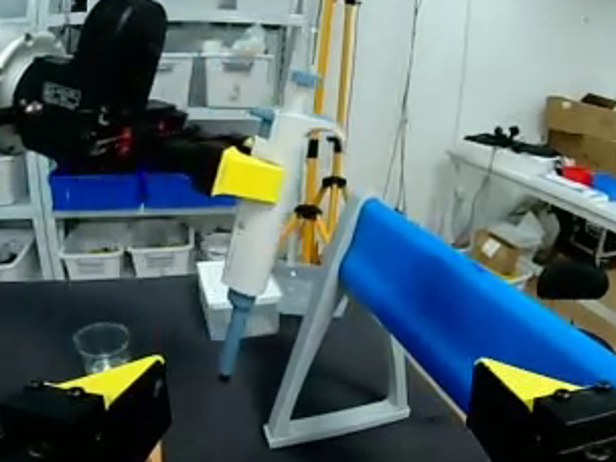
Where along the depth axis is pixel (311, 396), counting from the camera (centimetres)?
49.0 cm

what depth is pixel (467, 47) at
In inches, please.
99.8 in

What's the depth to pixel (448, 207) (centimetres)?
281.2 cm

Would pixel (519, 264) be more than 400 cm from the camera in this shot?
no

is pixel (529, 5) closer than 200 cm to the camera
no

